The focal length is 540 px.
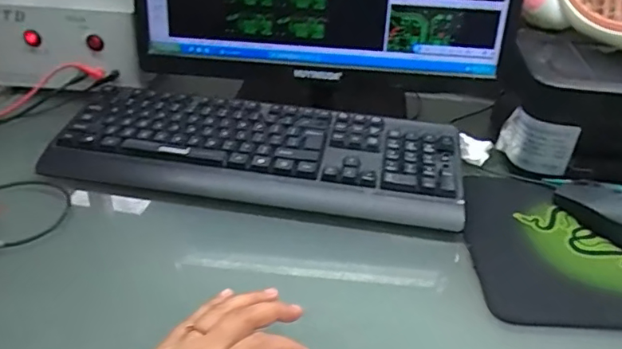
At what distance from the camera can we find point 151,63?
25.47 inches

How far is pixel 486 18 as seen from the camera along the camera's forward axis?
2.023 ft

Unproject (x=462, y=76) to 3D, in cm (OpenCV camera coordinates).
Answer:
(17.8, -11.5, 63.0)

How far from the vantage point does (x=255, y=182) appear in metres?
0.539

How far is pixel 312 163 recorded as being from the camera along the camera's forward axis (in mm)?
555

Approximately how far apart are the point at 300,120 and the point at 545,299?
31.3 cm

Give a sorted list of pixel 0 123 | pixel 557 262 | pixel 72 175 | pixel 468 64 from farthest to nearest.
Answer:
pixel 0 123
pixel 468 64
pixel 72 175
pixel 557 262

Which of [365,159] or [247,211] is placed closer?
[247,211]

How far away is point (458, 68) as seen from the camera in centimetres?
63.2

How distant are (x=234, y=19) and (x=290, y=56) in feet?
0.266

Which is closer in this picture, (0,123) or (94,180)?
(94,180)

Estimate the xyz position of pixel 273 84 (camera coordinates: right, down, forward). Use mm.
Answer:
(-48, -114, 676)

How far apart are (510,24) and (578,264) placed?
287 millimetres

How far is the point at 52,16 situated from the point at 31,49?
5.1 centimetres

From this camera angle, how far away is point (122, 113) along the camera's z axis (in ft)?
2.050

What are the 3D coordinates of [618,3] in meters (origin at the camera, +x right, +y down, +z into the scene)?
(0.332, -0.185, 0.579)

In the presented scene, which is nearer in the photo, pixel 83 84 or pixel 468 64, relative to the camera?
pixel 468 64

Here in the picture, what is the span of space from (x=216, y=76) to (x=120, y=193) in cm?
18.7

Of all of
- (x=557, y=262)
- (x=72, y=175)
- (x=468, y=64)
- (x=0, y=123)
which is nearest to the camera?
(x=557, y=262)

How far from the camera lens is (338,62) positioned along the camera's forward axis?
633 mm

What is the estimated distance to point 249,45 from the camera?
61.7 centimetres

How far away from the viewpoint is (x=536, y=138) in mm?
581

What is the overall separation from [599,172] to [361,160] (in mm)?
274
